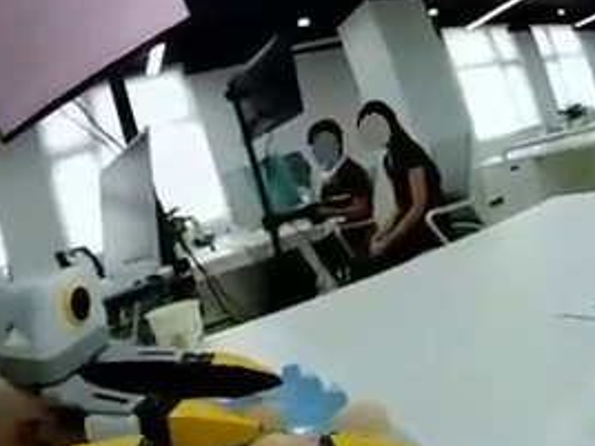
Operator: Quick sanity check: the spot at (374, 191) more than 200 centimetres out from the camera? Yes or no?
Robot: yes
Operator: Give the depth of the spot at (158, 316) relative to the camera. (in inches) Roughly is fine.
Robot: around 22 inches
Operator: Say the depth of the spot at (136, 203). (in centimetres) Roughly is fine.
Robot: around 83 centimetres
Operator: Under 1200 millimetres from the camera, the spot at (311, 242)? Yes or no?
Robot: no
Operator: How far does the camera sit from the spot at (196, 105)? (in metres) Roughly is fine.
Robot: around 4.82 metres
